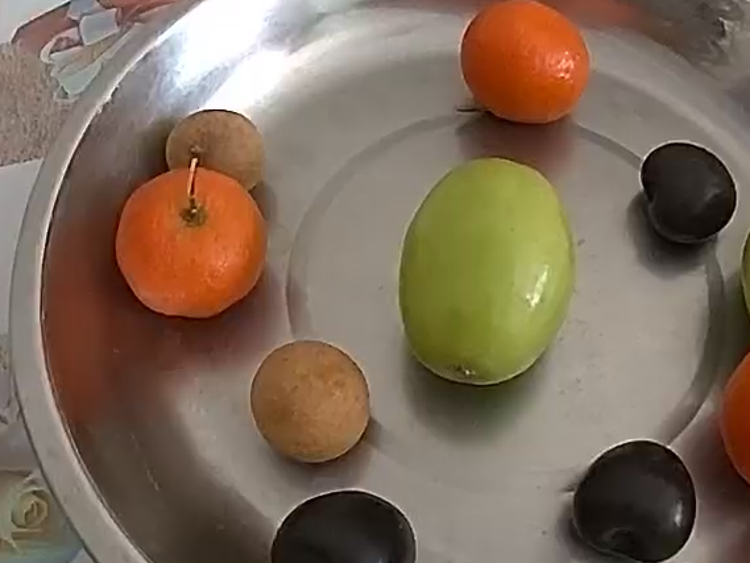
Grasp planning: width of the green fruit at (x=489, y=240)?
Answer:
Approx. 3.7 cm
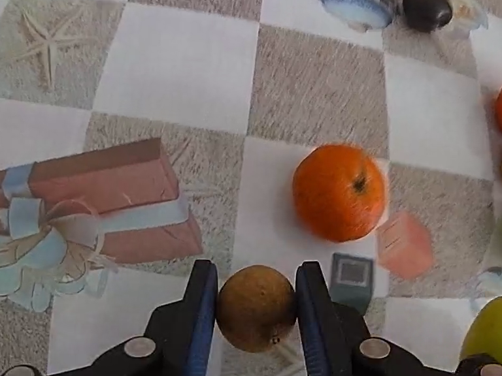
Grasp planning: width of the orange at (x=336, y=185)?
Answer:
Approx. 3.5 cm
